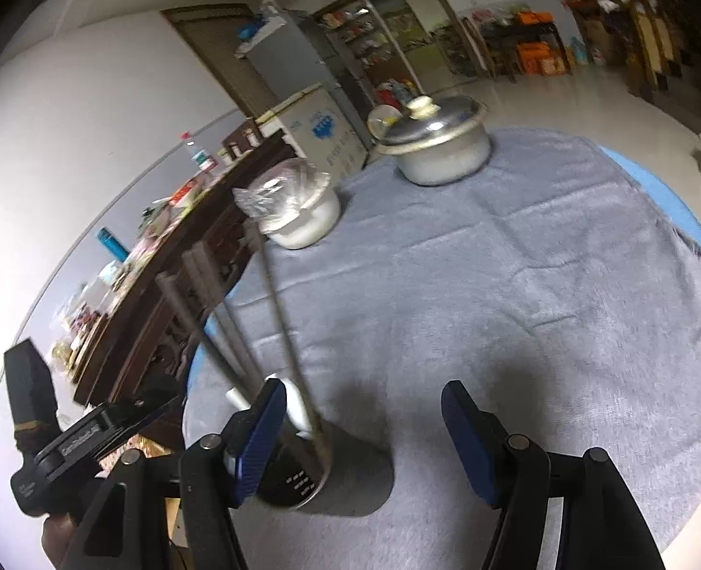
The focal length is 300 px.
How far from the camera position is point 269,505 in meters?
0.147

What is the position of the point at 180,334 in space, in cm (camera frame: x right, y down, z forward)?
(-35.9, 9.7, 54.0)

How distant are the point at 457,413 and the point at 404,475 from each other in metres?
0.161

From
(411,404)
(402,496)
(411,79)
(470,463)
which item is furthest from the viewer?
(411,79)

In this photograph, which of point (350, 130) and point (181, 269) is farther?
point (350, 130)

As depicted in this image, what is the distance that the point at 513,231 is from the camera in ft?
1.051

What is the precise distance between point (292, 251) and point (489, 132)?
0.503 metres

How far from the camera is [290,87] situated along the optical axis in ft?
7.921

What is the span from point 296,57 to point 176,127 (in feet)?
4.632

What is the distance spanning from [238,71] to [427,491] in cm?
317.6

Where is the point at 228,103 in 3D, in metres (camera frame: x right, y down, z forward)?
(-1.059, -1.586, 2.027)

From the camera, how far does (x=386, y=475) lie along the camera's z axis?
0.199 meters

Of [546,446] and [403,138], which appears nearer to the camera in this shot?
[546,446]

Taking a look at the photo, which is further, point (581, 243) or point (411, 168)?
point (411, 168)

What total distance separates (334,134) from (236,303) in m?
1.982

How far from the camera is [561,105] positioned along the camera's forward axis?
66.15 inches

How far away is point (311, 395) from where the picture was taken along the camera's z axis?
32.1cm

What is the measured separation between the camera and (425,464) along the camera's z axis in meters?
0.205

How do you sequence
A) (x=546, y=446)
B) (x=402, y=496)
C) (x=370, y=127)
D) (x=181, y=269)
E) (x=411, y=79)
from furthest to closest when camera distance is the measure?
(x=411, y=79), (x=370, y=127), (x=181, y=269), (x=402, y=496), (x=546, y=446)

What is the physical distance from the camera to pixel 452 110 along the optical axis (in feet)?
1.311

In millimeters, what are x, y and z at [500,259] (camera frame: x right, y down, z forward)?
(171, -32, 305)

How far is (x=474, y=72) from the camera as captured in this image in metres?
3.259

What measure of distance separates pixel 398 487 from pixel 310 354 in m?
0.207
